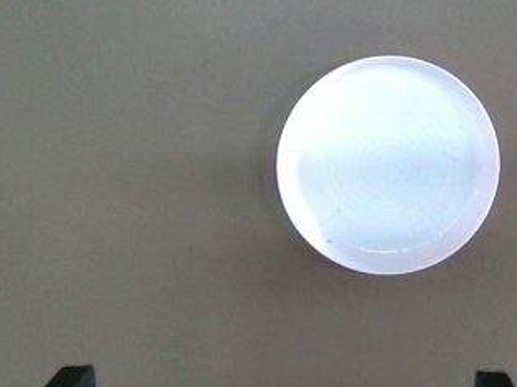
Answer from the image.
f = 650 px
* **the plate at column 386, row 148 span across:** 18.6 cm
